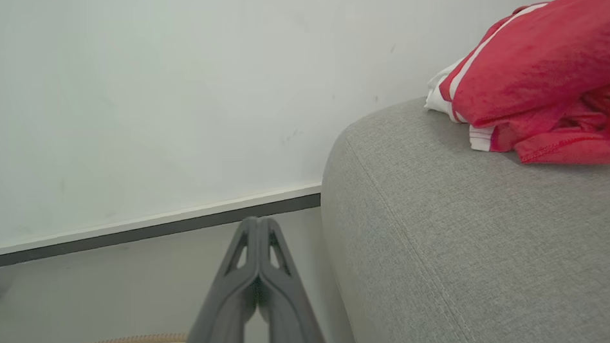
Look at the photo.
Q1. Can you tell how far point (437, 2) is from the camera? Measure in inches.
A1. It's 24.8 in away.

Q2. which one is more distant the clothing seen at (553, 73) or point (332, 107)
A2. Point (332, 107) lies farther out.

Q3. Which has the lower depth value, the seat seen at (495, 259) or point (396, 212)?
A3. The seat seen at (495, 259) is the nearer one.

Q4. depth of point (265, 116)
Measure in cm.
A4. 68.8 cm.

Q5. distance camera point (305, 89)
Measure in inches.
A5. Depth: 26.5 in.

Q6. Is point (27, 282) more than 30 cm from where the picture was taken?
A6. yep

